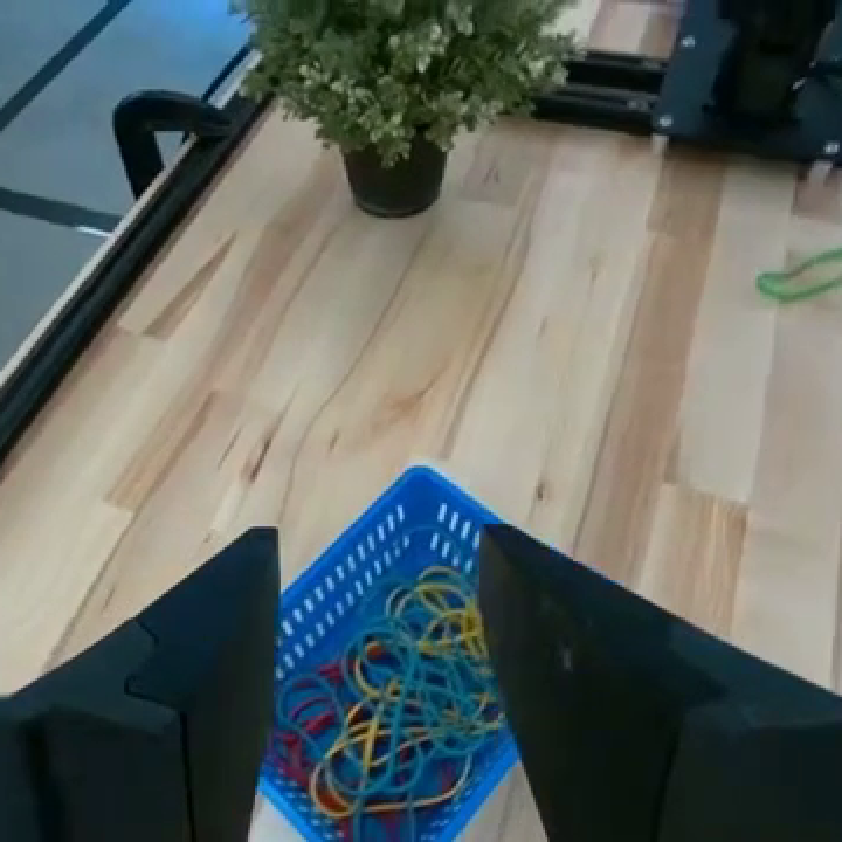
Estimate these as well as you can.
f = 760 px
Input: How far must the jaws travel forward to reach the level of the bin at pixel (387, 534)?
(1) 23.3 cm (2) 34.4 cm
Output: 1
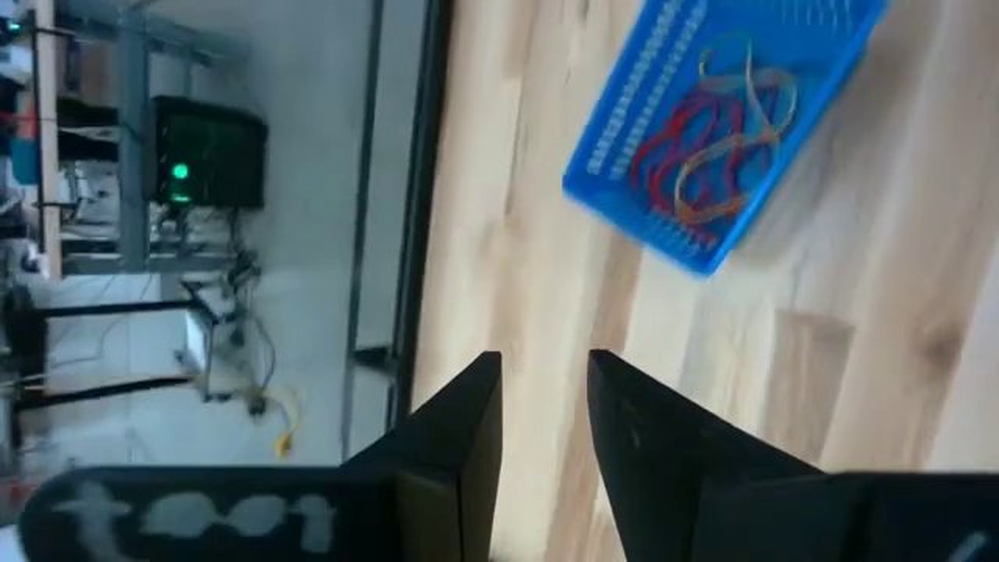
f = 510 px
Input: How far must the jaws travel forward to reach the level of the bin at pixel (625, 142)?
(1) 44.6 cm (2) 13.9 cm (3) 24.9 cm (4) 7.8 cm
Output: 3
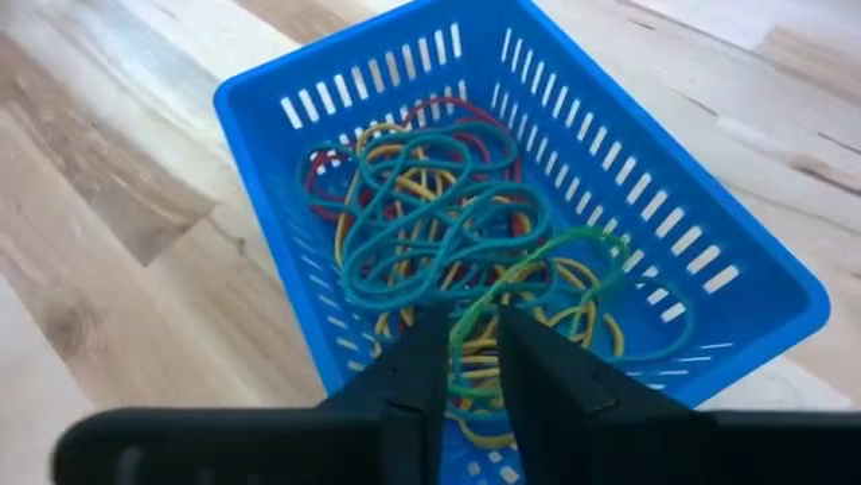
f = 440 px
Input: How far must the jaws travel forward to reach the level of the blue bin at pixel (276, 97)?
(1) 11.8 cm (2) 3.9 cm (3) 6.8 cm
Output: 3
